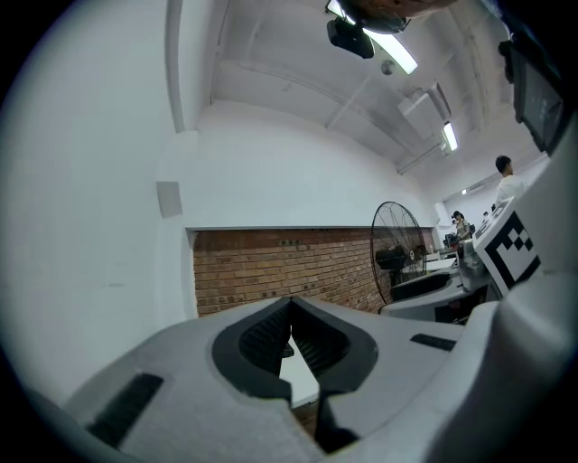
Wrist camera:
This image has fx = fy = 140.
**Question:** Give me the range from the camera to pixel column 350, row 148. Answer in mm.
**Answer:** 1976 mm

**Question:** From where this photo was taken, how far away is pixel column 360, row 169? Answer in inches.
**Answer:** 74 in

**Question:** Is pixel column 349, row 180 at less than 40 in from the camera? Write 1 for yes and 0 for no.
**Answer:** 0

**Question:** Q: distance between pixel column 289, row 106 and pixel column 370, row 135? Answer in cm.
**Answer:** 166 cm

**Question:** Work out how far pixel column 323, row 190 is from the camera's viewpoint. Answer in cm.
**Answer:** 137 cm

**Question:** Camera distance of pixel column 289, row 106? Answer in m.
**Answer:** 1.52 m

